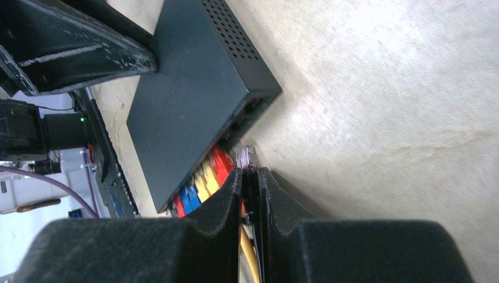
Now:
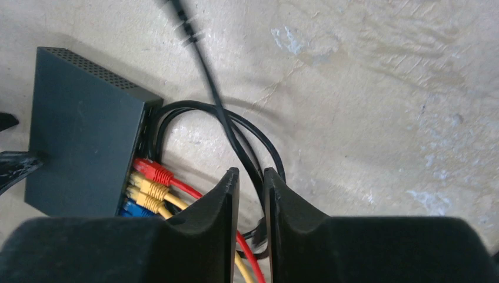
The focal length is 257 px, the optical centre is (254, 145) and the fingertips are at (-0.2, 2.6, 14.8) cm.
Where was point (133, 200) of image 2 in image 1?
[196, 189]
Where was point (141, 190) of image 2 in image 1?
[207, 186]
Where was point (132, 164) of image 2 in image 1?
[209, 151]
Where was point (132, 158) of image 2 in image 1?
[212, 146]
